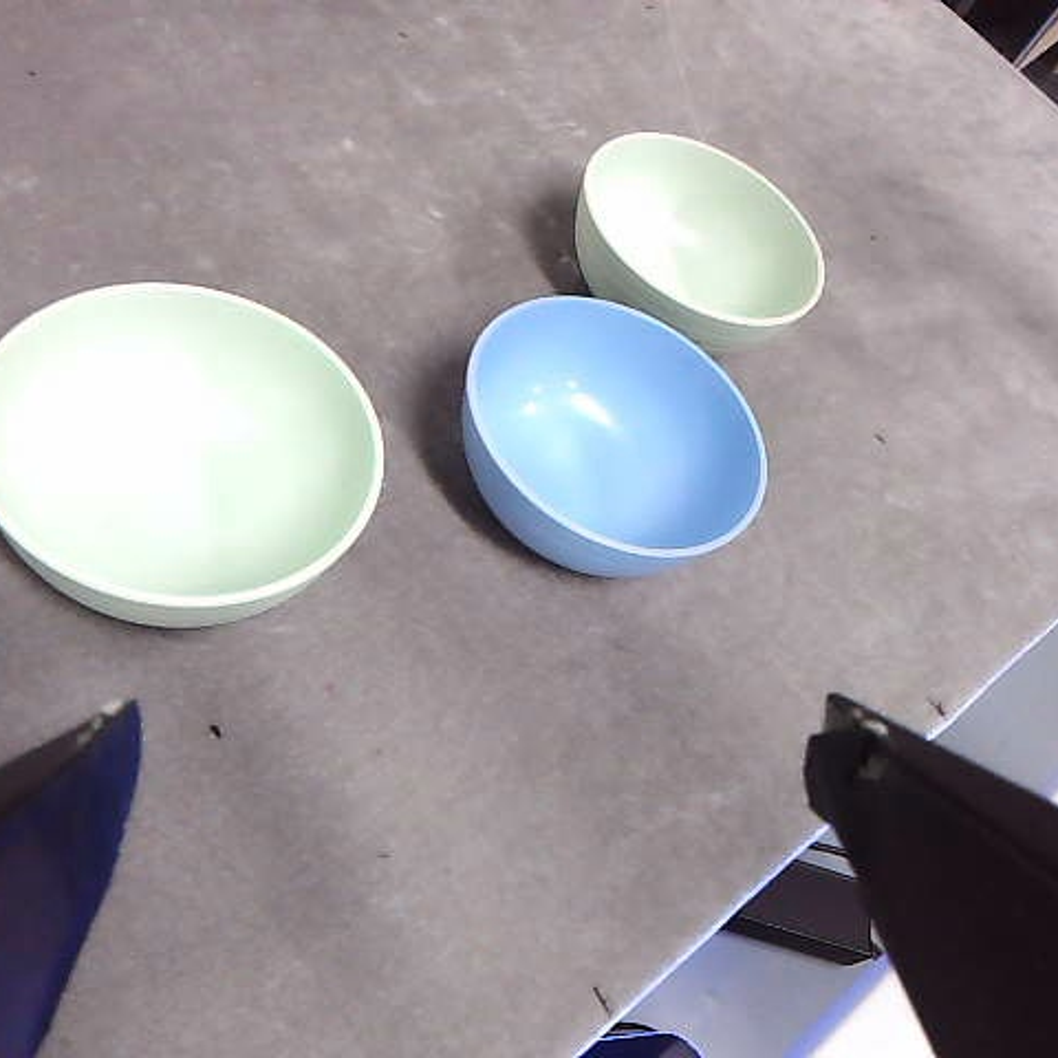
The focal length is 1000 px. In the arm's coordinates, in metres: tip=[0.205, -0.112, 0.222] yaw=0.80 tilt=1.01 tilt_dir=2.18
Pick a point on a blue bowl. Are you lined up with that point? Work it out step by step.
Blue bowl: pixel (618, 433)
Going straight down, the gripper lands at: (273, 1034)
Gap right in the picture ≈ 0.130 m
Gap up in the picture ≈ 0.263 m
Picture right, in the arm's axes = (cos(yaw), sin(yaw)) = (cos(0.80), sin(0.80)) = (0.697, 0.717)
Picture up, in the arm's axes = (-sin(yaw), cos(yaw)) = (-0.717, 0.697)
Move = gap right · picture right + gap up · picture up = 0.130 · (0.697, 0.717) + 0.263 · (-0.717, 0.697) = (-0.098, 0.277) m
Goal = tip + move = (0.205, -0.112) + (-0.098, 0.277) = (0.107, 0.165) m
Length of the move = √((-0.098)² + 0.277²) = 0.294 m
Lined up (within 0.02 m)? 0.294 ≥ 0.02, so no
